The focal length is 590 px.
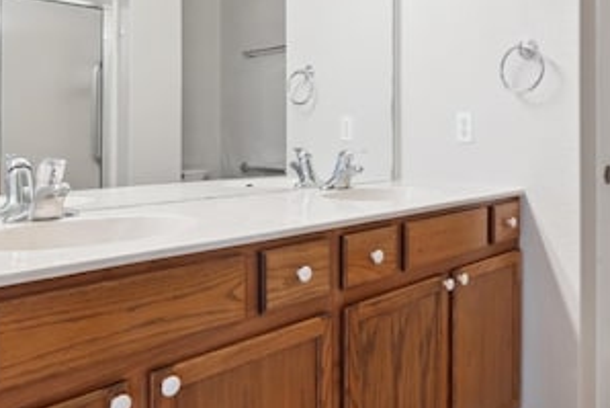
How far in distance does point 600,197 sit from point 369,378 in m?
1.04

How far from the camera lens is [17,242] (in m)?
1.31

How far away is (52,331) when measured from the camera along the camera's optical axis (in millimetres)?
930

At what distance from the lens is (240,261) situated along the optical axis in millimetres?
1156

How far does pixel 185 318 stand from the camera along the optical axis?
108cm

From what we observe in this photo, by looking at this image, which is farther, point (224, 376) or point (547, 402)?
point (547, 402)

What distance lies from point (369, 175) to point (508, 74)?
639 millimetres

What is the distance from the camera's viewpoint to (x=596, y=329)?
192 centimetres

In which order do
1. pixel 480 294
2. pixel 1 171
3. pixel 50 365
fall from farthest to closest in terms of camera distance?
pixel 480 294
pixel 1 171
pixel 50 365

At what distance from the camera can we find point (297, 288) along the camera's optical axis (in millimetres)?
1256

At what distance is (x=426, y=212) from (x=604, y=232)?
81 cm

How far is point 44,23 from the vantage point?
1460mm

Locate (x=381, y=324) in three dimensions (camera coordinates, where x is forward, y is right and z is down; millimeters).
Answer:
(1451, 192, 283)

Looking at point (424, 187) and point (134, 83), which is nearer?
point (134, 83)

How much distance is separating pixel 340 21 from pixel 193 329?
1.39m

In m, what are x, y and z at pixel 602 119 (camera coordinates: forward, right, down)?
(1.85, 1.00, -0.28)

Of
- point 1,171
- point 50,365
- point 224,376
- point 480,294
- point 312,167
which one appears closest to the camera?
point 50,365

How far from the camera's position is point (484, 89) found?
1.97 m

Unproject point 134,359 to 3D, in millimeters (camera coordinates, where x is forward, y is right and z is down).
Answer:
(1031, -265, 242)

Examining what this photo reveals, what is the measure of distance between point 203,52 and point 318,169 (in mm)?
615

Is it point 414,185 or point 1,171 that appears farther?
point 414,185

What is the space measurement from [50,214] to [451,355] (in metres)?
1.07

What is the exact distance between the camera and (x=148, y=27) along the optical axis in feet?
5.38
